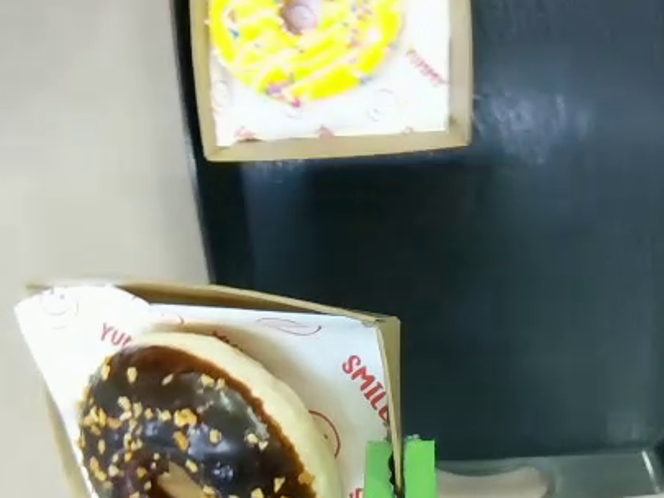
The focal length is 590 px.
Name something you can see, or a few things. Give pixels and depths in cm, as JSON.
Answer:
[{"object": "chocolate-brown donut", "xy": [181, 443], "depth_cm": 13.8}, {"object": "boxed yellow donut", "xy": [307, 9], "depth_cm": 26.8}]

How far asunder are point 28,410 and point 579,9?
468 mm

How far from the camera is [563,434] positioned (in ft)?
1.094

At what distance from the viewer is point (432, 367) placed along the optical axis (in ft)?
1.107

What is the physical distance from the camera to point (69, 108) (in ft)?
1.138

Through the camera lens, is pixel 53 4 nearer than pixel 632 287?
No

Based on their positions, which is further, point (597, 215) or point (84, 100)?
point (84, 100)

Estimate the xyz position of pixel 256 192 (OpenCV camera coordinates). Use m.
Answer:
(-0.042, -0.032, 0.329)

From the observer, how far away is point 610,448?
0.330 m

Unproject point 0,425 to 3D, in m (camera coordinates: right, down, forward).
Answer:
(-0.282, 0.138, 0.431)

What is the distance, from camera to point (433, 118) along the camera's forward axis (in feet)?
0.951

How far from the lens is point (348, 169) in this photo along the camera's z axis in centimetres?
31.7

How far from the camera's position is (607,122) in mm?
285

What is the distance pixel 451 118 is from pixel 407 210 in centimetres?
5.8

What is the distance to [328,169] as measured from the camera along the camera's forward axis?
31.9 centimetres

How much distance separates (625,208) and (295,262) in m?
0.185

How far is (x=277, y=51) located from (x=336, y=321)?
0.593ft

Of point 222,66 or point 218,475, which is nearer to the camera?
point 218,475
